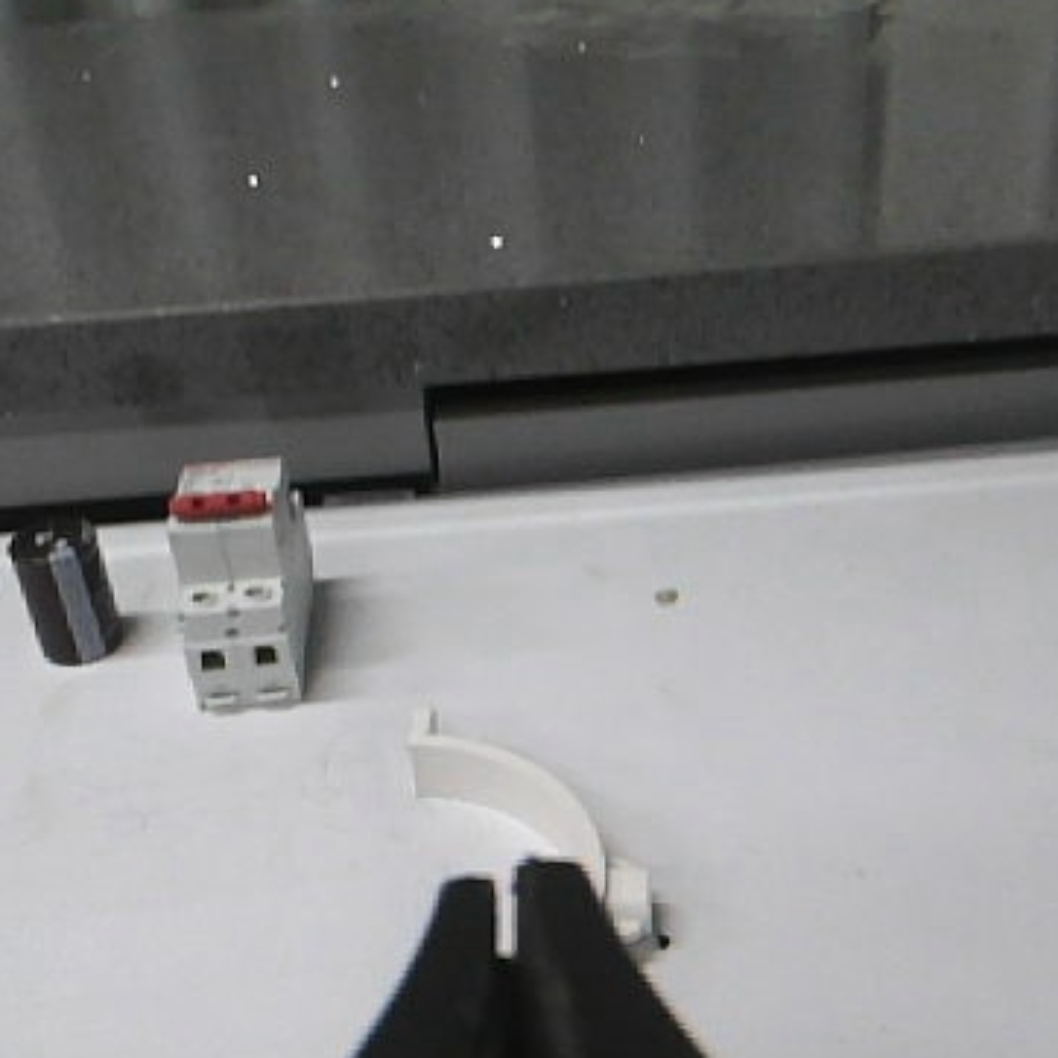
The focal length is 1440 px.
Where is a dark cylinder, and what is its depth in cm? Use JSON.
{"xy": [54, 556], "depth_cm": 49.1}
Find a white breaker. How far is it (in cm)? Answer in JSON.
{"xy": [235, 512], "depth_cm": 45.8}
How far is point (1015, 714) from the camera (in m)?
0.452
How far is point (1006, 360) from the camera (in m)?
0.580
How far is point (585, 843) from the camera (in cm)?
40.5
